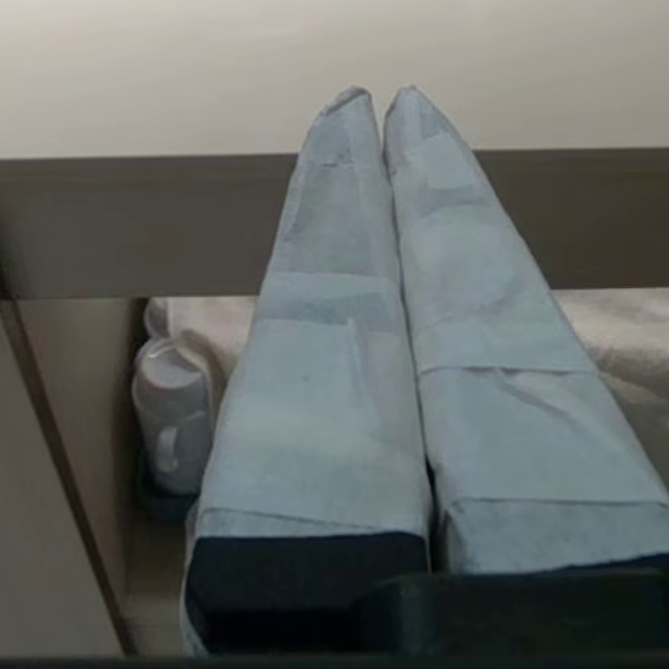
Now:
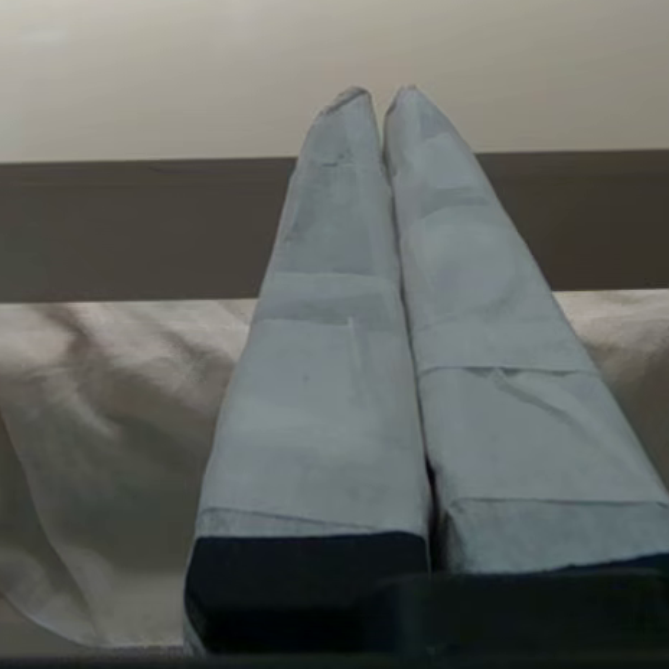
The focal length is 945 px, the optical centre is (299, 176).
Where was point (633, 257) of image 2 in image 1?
out of view
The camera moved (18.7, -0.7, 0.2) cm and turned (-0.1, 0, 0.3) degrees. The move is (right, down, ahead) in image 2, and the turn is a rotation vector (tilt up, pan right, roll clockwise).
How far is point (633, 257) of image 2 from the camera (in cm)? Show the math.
In image 1: out of view, so can't triangulate
Depth ≈ 47.0 cm
